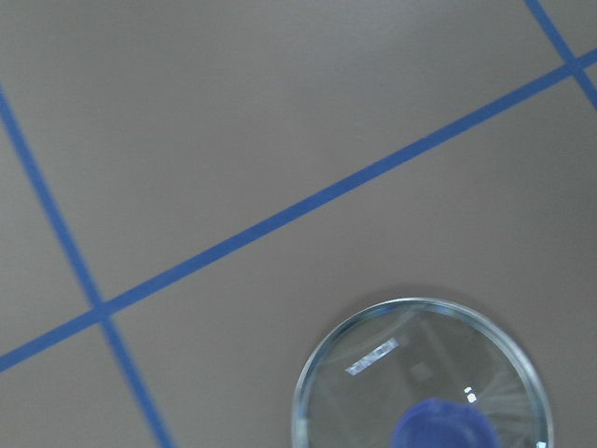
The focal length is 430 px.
Along the camera's viewing axis, the spot at x=6, y=286 is 31.0cm out.
Seen from the camera, the spot at x=173, y=23 lies at a depth of 33.5cm.
Straight-line distance, the spot at x=183, y=68 to the spot at x=520, y=357: 32.2cm.
The spot at x=520, y=357 is at a depth of 29.6cm.
